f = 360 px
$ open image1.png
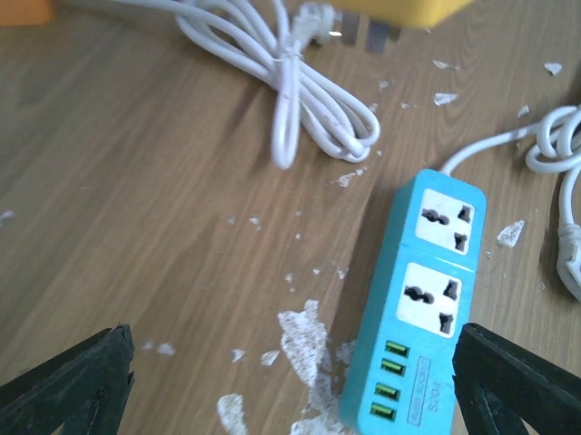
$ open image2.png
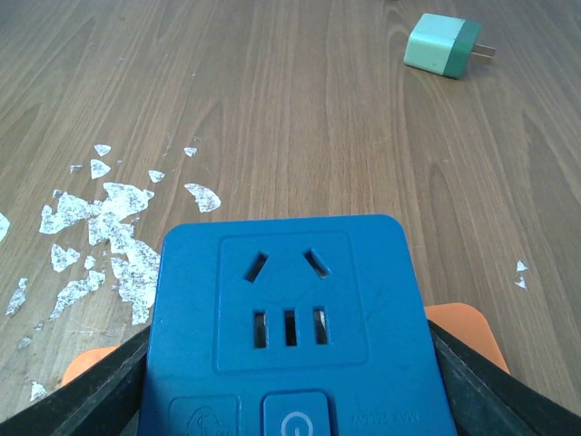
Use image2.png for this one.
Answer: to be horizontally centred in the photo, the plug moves left.
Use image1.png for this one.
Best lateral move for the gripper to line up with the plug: right.
